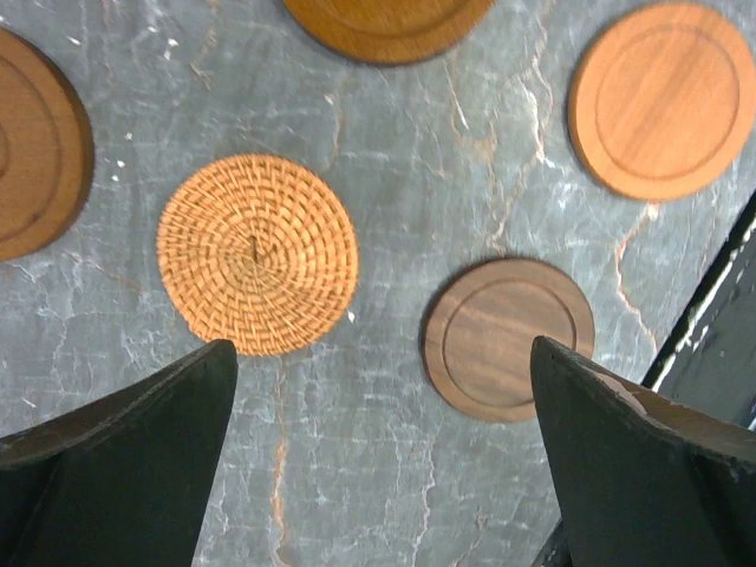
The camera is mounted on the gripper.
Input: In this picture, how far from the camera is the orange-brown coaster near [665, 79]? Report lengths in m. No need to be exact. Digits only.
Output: 0.24
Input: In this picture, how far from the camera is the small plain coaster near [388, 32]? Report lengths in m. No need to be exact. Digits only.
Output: 0.22
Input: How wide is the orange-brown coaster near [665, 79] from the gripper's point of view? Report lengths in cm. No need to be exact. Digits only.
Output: 9
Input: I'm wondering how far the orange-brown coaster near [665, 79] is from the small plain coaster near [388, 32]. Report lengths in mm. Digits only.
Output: 132
